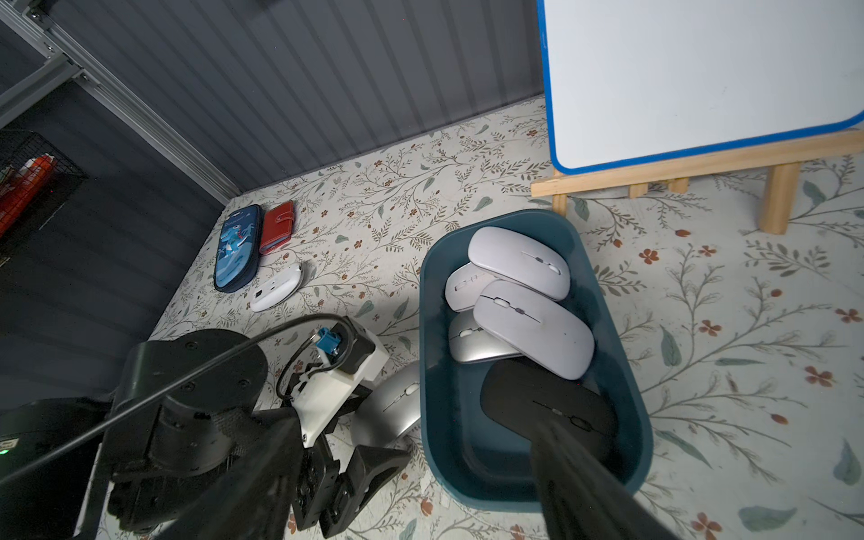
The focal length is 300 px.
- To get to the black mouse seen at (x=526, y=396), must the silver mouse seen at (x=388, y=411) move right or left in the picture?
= right
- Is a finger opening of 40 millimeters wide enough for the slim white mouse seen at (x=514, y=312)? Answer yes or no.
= No
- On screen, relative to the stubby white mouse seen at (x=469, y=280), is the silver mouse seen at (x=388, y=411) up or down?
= down
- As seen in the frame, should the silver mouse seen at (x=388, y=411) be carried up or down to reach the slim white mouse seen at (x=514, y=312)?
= up
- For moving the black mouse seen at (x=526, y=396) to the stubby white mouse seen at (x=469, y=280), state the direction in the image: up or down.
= up
